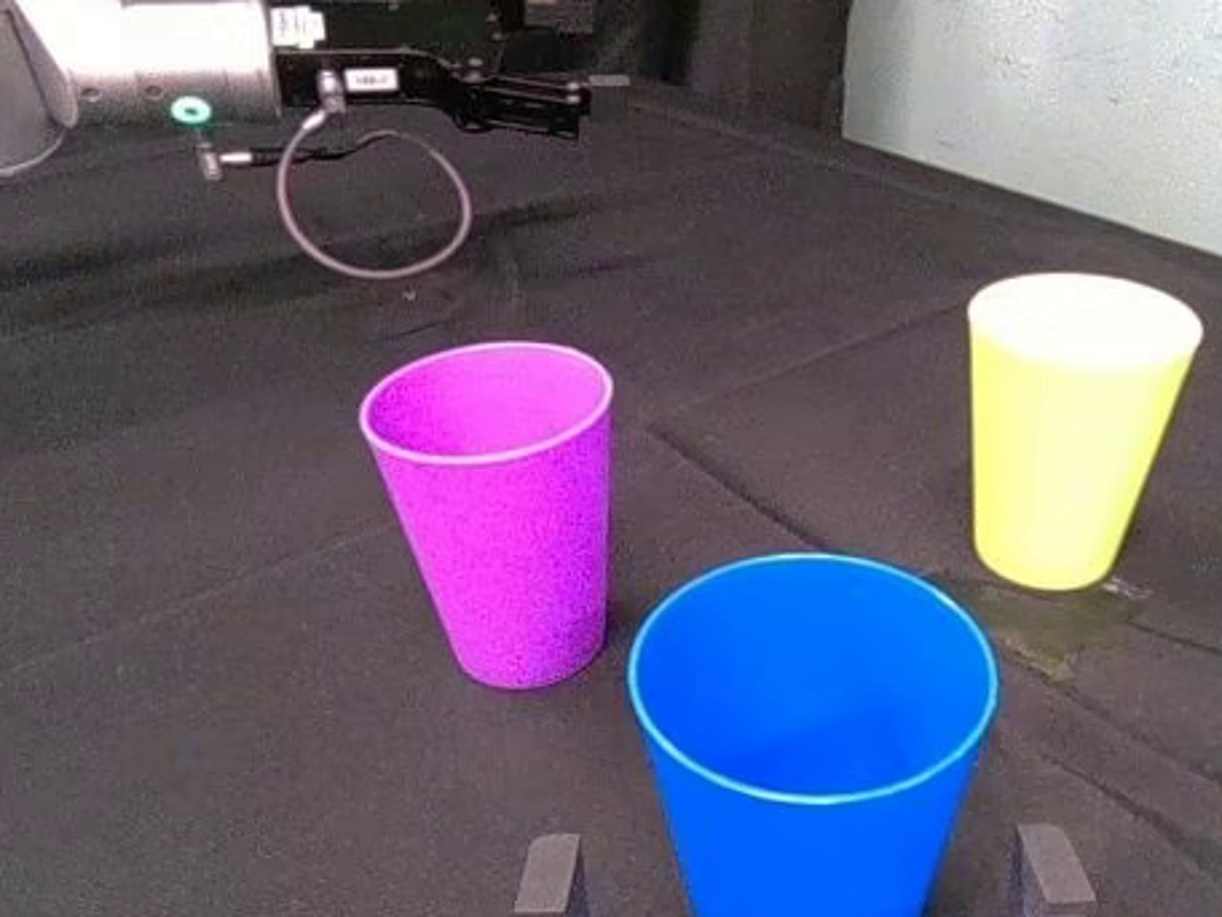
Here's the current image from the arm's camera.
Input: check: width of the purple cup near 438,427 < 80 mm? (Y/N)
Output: Y.
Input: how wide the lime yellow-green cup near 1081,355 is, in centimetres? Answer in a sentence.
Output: The real width of the lime yellow-green cup near 1081,355 is roughly 5.2 cm.
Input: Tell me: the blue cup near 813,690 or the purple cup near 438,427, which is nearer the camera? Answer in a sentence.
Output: Of the blue cup near 813,690 and the purple cup near 438,427, the camera is closer to the blue cup.
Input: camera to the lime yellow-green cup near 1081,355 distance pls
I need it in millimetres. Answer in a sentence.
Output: From where the picture was taken, the lime yellow-green cup near 1081,355 is about 278 mm away.
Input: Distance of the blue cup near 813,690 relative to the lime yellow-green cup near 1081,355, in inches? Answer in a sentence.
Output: The vector from the lime yellow-green cup near 1081,355 to the blue cup near 813,690 has a length of 4.8 in.
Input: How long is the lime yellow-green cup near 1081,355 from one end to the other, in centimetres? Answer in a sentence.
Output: At its longest, the lime yellow-green cup near 1081,355 measures roughly 9.5 cm.
